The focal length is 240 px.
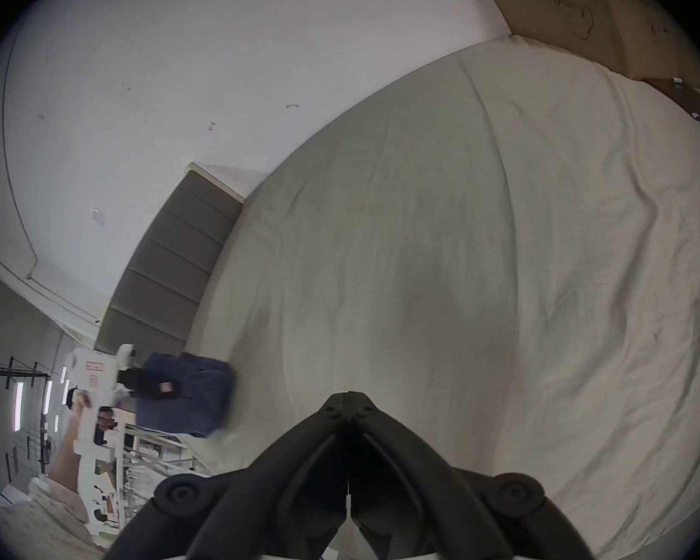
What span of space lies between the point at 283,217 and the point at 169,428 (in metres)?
0.547

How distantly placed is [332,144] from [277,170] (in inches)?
16.93

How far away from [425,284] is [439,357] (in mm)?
79

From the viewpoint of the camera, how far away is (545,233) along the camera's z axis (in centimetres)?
17.8

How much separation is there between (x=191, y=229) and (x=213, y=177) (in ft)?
1.207

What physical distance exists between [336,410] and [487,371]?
0.459 feet

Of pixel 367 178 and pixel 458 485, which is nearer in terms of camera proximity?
pixel 458 485

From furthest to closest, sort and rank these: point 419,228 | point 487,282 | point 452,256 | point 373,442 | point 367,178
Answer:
point 367,178, point 419,228, point 452,256, point 487,282, point 373,442

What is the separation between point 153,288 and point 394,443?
100.7 centimetres

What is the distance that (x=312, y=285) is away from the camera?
367mm

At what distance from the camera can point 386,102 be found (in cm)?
59.6

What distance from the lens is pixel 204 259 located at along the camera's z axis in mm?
934

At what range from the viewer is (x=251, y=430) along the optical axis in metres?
0.301

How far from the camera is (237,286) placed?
607 millimetres

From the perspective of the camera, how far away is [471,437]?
144 millimetres

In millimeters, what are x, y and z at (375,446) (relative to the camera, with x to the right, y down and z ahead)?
(9, 56, 68)

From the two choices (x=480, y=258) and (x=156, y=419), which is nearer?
(x=480, y=258)

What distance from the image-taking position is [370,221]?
352 mm

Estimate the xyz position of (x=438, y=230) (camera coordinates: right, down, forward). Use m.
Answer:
(0.101, -0.058, 0.263)

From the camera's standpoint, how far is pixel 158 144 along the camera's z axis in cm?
87.0

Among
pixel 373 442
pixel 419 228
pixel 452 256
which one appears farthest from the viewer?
pixel 419 228

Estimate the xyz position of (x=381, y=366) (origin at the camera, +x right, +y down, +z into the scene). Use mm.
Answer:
(31, 85, 228)

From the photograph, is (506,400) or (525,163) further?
(525,163)
